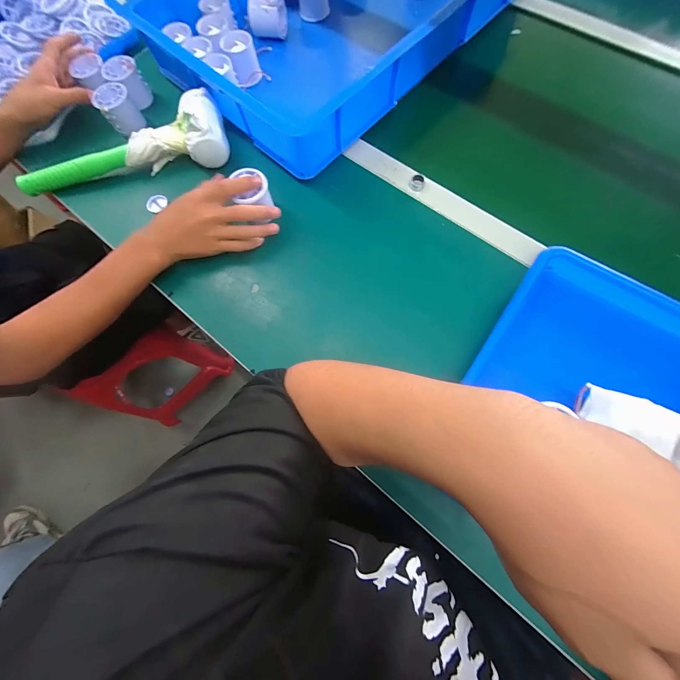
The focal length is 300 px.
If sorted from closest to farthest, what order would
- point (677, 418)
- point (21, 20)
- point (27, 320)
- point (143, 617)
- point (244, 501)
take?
point (143, 617) < point (244, 501) < point (677, 418) < point (27, 320) < point (21, 20)

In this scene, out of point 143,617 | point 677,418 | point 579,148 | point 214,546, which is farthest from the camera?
point 579,148

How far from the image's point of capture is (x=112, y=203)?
502 mm

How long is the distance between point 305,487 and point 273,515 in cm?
4.3

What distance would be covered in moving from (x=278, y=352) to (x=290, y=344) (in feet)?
0.06

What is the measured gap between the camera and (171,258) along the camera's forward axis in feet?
1.32

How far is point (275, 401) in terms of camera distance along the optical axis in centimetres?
25.4

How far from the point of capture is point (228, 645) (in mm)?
125

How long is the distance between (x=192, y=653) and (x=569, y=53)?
1.13 metres

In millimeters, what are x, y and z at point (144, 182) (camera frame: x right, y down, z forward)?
(-325, -262, 495)

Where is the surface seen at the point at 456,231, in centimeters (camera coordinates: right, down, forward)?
(16.6, -15.5, 42.4)

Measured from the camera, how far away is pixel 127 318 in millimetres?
760

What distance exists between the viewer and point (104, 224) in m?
0.52

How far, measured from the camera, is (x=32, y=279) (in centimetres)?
57.3

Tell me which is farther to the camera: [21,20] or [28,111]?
[21,20]

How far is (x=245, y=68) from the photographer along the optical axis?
0.49 m

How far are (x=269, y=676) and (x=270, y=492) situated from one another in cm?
7.5

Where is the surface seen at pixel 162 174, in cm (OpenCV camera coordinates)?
(-29.5, -27.5, 49.4)

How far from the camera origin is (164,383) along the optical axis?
121.2cm

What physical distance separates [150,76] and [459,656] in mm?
919

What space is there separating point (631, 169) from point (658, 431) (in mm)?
361

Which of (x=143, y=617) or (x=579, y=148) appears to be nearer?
(x=143, y=617)

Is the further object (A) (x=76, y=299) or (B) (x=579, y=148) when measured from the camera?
(B) (x=579, y=148)
